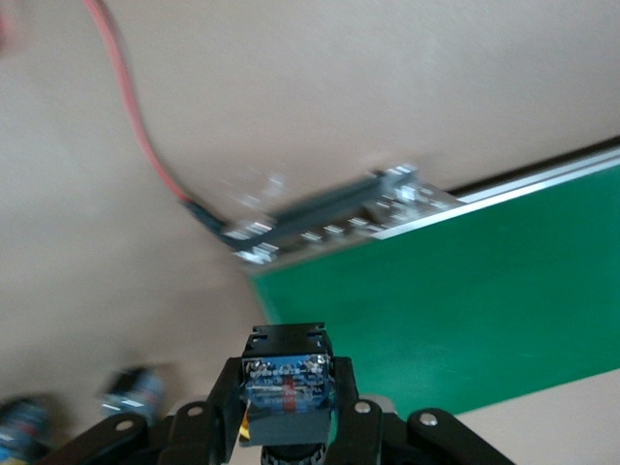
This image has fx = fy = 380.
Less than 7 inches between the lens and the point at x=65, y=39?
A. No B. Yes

A

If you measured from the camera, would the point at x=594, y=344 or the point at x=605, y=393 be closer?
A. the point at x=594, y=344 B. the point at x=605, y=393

A

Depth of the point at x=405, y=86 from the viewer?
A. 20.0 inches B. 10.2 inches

B

